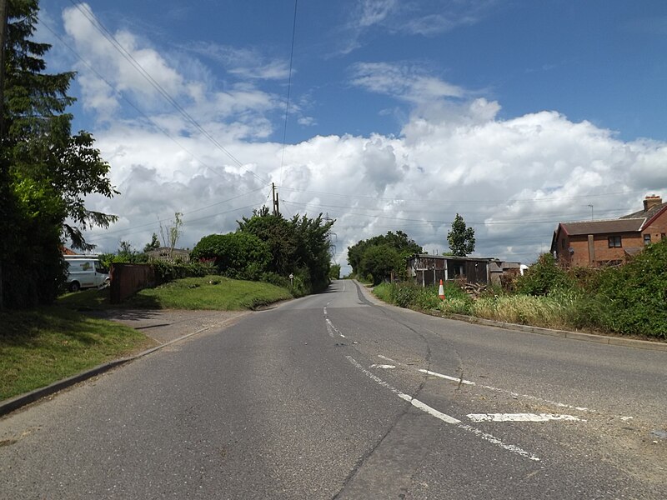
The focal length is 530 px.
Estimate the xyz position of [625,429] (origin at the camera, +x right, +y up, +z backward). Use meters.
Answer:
(2.95, -1.81, -5.32)

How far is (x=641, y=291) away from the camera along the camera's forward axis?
11.5m

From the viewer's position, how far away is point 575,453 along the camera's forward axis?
470cm

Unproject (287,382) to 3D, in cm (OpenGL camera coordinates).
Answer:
(-71, -205, -812)

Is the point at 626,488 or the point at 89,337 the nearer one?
the point at 626,488

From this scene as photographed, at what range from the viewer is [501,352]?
34.6ft

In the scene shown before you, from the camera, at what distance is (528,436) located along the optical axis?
205 inches

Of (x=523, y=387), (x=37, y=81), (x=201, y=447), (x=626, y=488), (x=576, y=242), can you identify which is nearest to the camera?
(x=626, y=488)

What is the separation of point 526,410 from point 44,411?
611 centimetres

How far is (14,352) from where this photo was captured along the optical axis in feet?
29.7

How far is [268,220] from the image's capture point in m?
53.1

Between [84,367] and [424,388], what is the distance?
243 inches

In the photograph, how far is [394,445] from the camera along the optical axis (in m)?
5.05

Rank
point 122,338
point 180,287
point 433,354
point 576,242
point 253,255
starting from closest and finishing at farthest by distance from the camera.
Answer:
point 433,354
point 122,338
point 180,287
point 253,255
point 576,242

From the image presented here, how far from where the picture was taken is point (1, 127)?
13516 millimetres

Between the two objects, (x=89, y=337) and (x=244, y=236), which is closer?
(x=89, y=337)

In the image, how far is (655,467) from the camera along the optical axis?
4.33 meters

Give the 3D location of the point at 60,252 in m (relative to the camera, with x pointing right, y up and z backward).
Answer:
(-8.42, -0.06, -16.25)

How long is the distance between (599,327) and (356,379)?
24.3ft

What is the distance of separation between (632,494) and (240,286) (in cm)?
3330

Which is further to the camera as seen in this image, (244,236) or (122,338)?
(244,236)

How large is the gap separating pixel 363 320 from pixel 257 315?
6877 mm

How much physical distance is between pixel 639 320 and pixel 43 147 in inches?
755
